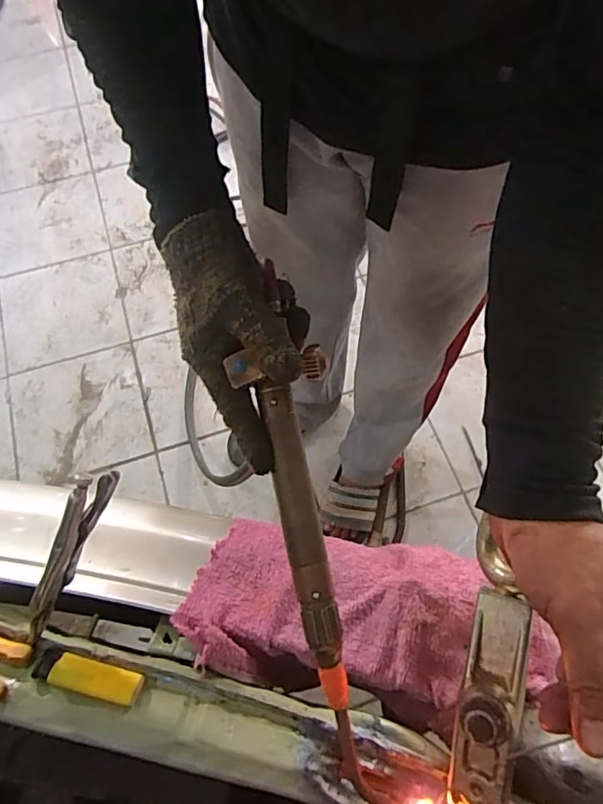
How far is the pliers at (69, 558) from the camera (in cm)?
41.0
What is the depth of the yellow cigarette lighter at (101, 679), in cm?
40.8
